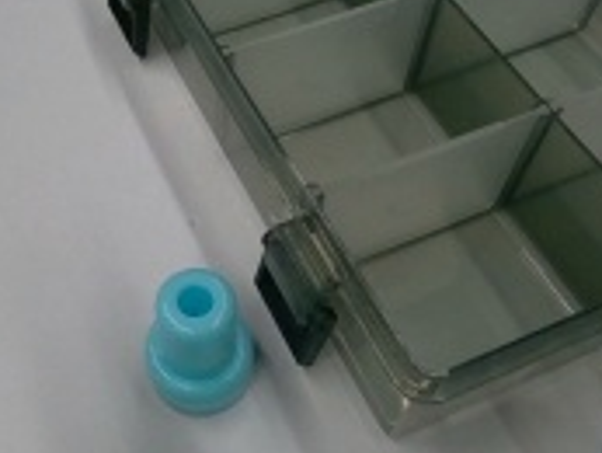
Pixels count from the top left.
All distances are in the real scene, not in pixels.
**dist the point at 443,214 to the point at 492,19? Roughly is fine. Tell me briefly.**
Around 7 cm, point to point.

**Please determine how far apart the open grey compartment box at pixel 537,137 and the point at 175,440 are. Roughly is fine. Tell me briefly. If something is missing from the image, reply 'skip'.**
Looks like 11 cm.

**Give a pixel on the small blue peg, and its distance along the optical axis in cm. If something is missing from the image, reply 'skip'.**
196,343, 16 cm

